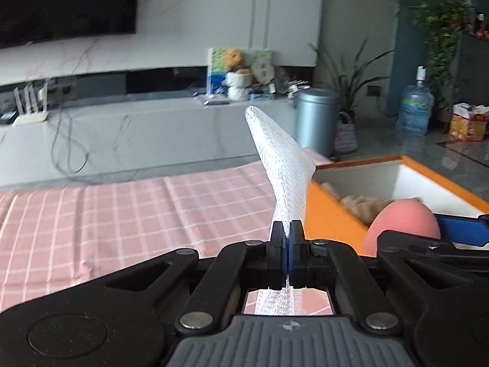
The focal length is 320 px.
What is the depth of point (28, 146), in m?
1.137
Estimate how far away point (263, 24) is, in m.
1.815
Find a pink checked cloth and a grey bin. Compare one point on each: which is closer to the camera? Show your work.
Pink checked cloth: pixel (43, 234), depth ~ 38.2 cm
Grey bin: pixel (318, 106), depth ~ 167.1 cm
Compare the depths: 38.2 < 167.1
Answer: pink checked cloth
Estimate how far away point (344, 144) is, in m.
1.939
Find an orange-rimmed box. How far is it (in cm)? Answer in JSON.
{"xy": [379, 177], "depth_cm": 51.8}
